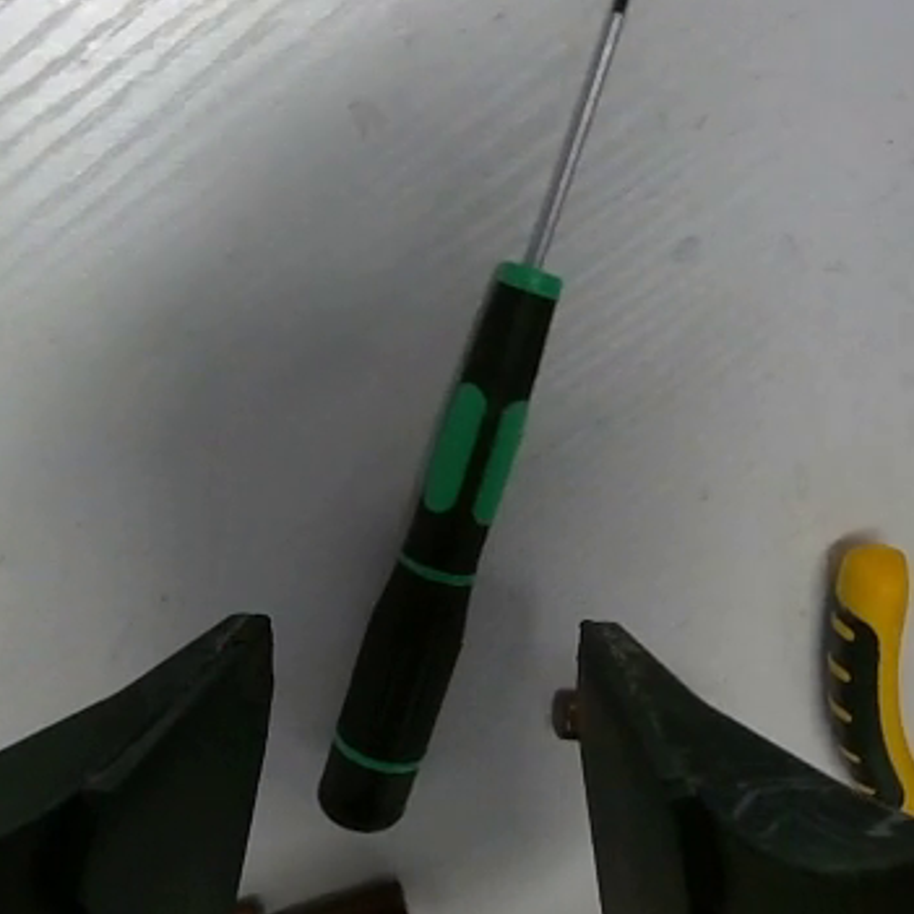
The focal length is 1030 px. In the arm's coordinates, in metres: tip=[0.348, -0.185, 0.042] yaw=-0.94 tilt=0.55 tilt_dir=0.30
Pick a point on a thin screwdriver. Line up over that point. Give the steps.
Thin screwdriver: at (415, 634)
Spot straight below the gripper: (403, 591)
Offset right in the image ≈ 0.001 m
Offset up in the image ≈ -0.007 m
Image right, in the arm's axes = (cos(yaw), sin(yaw)) = (cos(-0.94), sin(-0.94)) = (0.590, -0.808)
Image up, in the arm's axes = (-sin(yaw), cos(yaw)) = (0.808, 0.590)
Move = offset right × image right + offset up × image up = 0.001 × (0.590, -0.808) + (-0.007) × (0.808, 0.590) = (-0.005, -0.005) m
Goal = tip + move = (0.348, -0.185) + (-0.005, -0.005) = (0.343, -0.190) m
Length of the move = √((-0.005)² + (-0.005)²) = 0.007 m
Lined up before the move (within 0.02 m)? 0.007 < 0.02, so yes
